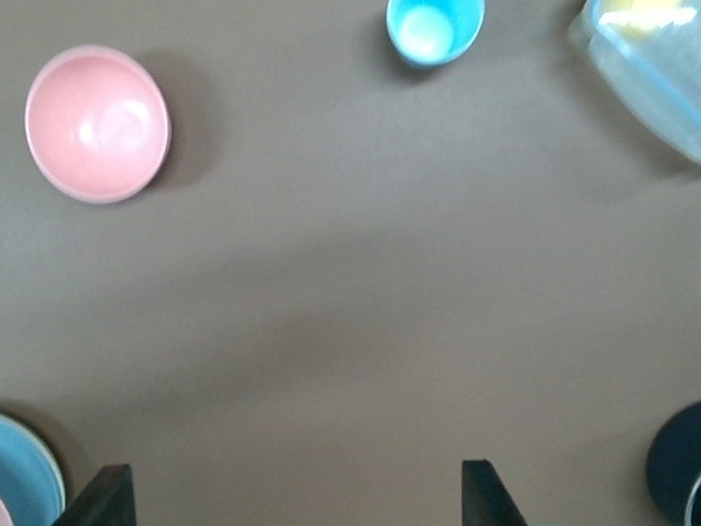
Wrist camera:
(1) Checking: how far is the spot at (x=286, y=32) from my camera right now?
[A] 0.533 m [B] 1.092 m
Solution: A
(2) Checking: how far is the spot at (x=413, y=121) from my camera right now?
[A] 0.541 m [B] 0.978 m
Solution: A
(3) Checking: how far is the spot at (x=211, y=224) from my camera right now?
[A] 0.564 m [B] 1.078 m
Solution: A
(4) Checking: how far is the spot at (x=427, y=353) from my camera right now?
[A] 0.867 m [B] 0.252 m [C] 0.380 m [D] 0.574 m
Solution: D
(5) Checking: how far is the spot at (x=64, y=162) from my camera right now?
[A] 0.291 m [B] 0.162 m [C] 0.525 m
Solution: C
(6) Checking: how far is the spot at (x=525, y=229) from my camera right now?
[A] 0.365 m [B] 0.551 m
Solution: B
